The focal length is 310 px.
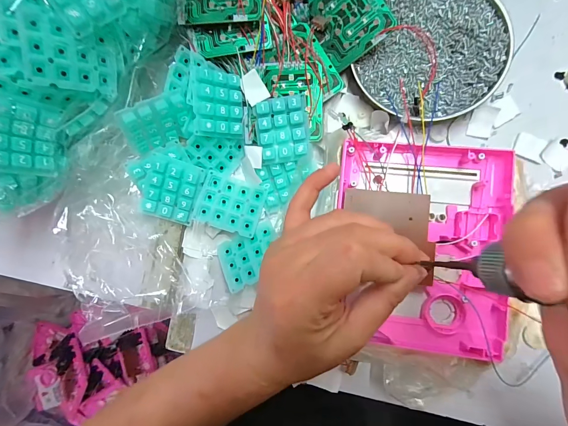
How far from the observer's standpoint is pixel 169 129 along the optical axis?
0.911ft

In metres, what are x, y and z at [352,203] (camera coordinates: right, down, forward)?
(0.057, -0.008, 0.253)

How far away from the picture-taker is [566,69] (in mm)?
281

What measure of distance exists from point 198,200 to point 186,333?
0.440ft

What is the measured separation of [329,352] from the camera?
6.72 inches

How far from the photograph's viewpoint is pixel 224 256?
0.30 meters

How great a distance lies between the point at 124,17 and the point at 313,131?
172mm

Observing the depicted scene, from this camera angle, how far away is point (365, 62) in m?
0.29

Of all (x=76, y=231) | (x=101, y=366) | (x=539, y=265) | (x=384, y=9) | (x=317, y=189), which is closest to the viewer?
(x=539, y=265)

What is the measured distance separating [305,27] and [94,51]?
0.581ft

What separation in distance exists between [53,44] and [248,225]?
199 millimetres

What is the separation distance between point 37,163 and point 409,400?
13.56 inches

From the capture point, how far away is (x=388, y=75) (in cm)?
28.8

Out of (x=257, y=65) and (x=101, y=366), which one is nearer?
(x=257, y=65)

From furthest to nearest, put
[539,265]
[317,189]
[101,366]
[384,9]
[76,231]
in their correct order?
1. [101,366]
2. [76,231]
3. [384,9]
4. [317,189]
5. [539,265]

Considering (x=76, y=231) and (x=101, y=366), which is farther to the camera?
(x=101, y=366)

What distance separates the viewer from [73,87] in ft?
0.76

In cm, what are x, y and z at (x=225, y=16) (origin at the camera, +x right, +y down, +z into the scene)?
(-5.1, -17.2, 26.9)

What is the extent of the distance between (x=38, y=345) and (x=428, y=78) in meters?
1.25

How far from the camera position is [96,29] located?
0.746 ft

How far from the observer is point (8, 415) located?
0.83 metres

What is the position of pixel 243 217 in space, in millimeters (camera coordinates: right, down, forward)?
(-38, 4, 289)

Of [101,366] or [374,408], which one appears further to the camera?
[101,366]
